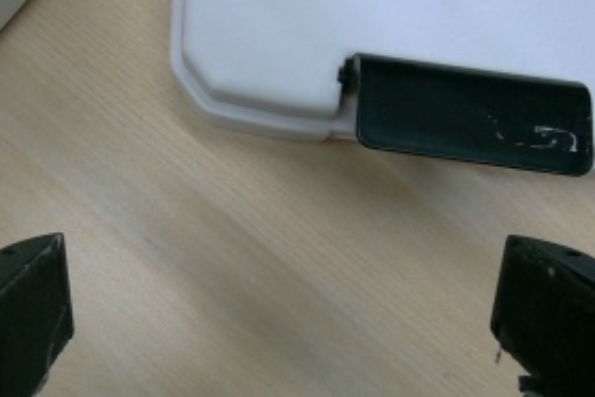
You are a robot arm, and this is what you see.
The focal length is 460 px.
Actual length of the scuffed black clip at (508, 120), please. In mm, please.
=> Maybe 66 mm.
